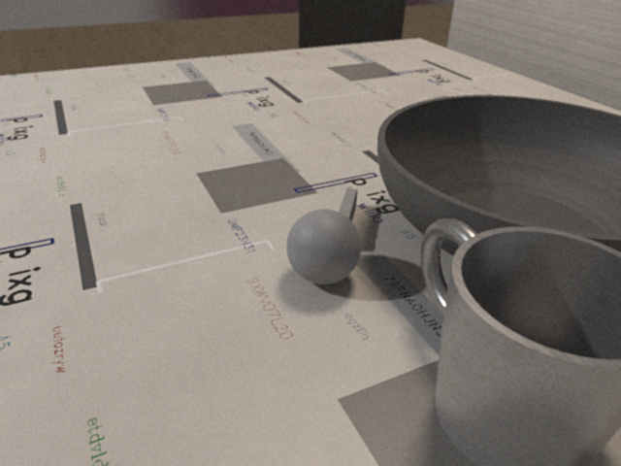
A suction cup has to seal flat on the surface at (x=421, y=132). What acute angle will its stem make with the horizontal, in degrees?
21 degrees
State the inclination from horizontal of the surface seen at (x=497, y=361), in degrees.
87 degrees
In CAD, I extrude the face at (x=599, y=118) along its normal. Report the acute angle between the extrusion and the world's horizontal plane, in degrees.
3 degrees
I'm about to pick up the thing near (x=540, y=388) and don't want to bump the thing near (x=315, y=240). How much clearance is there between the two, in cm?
4 cm
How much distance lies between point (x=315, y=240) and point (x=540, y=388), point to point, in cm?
14 cm
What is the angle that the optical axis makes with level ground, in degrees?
33 degrees
